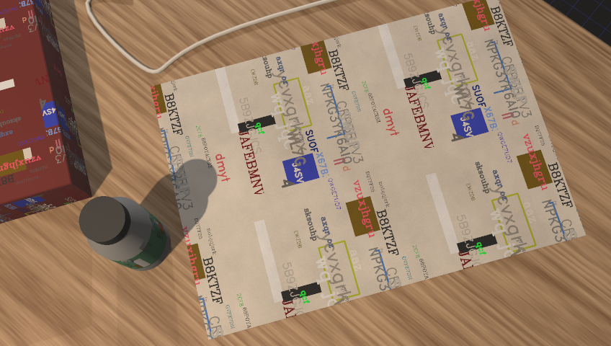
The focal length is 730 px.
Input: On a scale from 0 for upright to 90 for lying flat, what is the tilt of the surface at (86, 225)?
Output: Around 90°
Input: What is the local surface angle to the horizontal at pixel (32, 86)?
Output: Around 0°
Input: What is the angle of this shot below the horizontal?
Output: Around 76°
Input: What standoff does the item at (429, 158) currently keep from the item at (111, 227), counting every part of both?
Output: Around 11mm
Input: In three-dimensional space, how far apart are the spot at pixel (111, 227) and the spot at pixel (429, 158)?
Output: Around 251mm
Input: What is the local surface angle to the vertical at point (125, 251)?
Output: Around 22°
